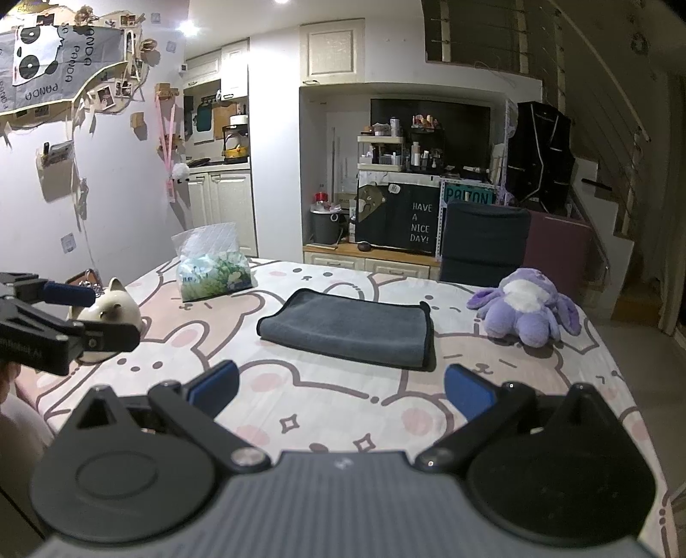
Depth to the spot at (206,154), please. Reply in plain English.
From where the picture was taken, the spot at (206,154) is about 290 cm away.
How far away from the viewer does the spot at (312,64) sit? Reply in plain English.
The camera's distance to the spot at (312,64) comes out to 184 cm.
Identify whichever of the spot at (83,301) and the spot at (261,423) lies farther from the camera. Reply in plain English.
Between the spot at (83,301) and the spot at (261,423), the greater distance from the camera belongs to the spot at (261,423).
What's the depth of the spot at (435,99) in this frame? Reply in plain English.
The spot at (435,99) lies at roughly 210 cm from the camera.
